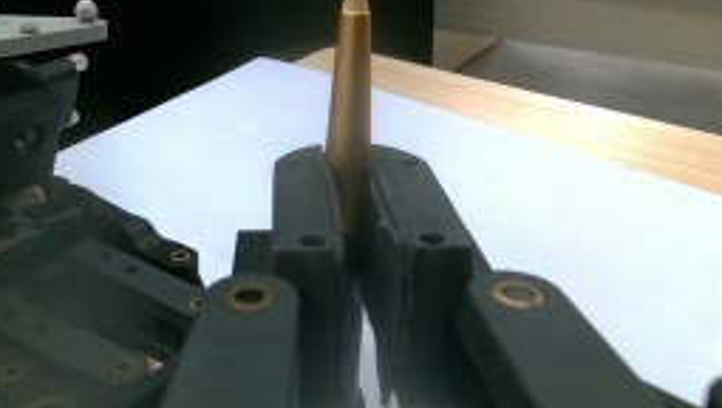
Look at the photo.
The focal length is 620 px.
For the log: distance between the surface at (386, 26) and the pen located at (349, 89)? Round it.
1.42 m
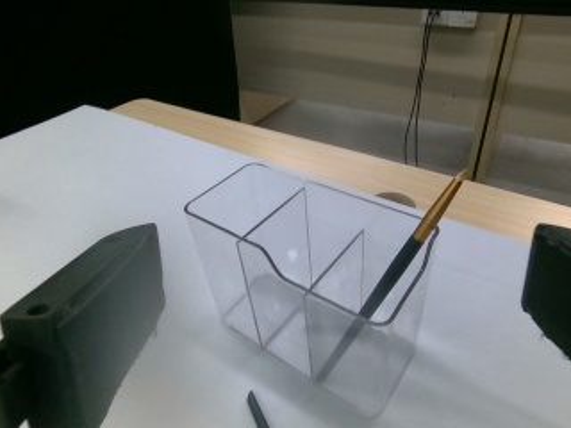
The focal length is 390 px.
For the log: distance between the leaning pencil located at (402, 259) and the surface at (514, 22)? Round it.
1.30 m
